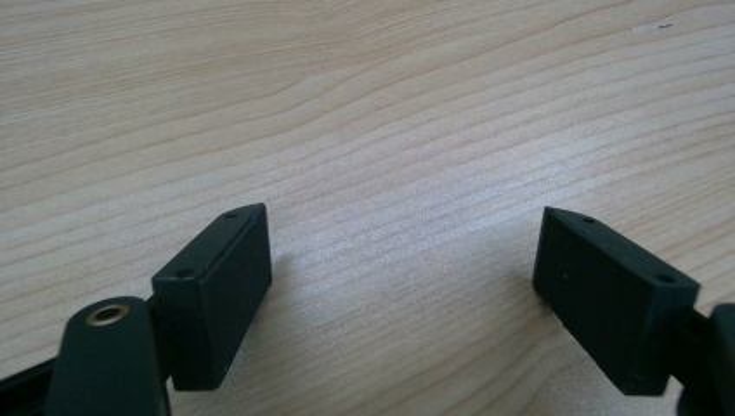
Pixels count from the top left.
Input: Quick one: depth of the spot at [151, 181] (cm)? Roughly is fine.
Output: 12 cm
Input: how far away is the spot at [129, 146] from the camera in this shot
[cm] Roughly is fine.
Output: 13 cm
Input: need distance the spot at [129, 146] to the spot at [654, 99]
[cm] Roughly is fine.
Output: 19 cm
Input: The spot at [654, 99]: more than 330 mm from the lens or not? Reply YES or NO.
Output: NO
